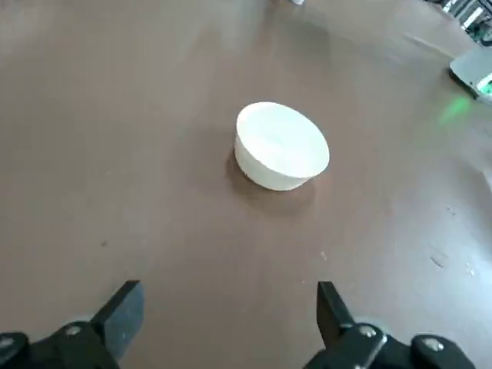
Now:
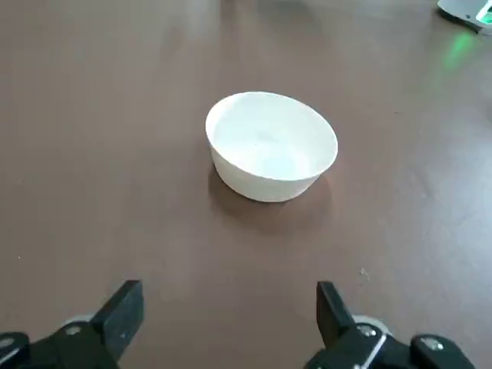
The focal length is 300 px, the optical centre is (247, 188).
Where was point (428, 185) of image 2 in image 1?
[391, 209]
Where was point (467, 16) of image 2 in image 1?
[470, 83]
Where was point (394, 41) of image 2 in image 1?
[403, 88]
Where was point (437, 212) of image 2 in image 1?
[392, 230]
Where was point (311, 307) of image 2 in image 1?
[281, 268]
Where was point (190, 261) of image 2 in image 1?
[203, 215]
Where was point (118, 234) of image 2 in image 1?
[155, 183]
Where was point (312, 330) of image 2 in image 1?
[278, 282]
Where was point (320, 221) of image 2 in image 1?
[302, 212]
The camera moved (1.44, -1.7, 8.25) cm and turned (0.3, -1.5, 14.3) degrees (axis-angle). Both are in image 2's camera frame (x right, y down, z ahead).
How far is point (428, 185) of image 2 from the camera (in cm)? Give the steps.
Same point in image 1: (391, 209)
Lens distortion: small
With the camera's turn undone = (391, 209) rotated by (-0.3, 1.5, -14.3) degrees = (402, 173)
Shift in x = 402 - 428 = -26 px
Pixels from centre = 402 - 247 = 155 px
Depth = (focal length * move right - pixels from centre * move ahead) / shift = (300 * 1.44 - 155 * 8.25) / (-26) = (432 - 1278.75) / (-26) = -846.75 / (-26) = 32.6 cm
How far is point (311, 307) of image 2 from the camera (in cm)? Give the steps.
Same point in image 1: (281, 268)
Lens distortion: small
With the camera's turn undone = (281, 268) rotated by (-0.3, 1.5, -14.3) degrees = (308, 258)
Shift in y = 258 - 307 = -49 px
Pixels from centre = 258 - 188 = 70 px
Depth = (focal length * move down - pixels from centre * move ahead) / shift = (300 * (-1.7) - 70 * 8.25) / (-49) = (-510 - 577.5) / (-49) = -1087.5 / (-49) = 22.2 cm
